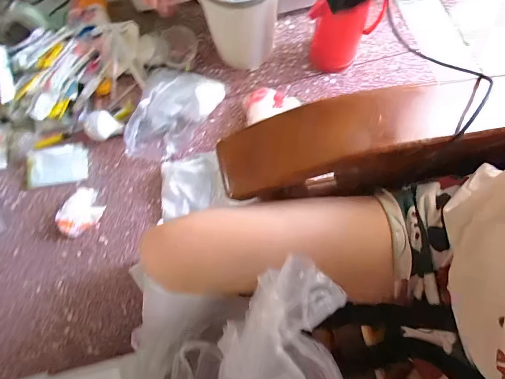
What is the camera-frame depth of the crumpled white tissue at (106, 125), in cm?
98.4
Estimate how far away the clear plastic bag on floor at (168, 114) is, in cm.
94.8
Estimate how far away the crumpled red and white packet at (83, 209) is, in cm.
88.7
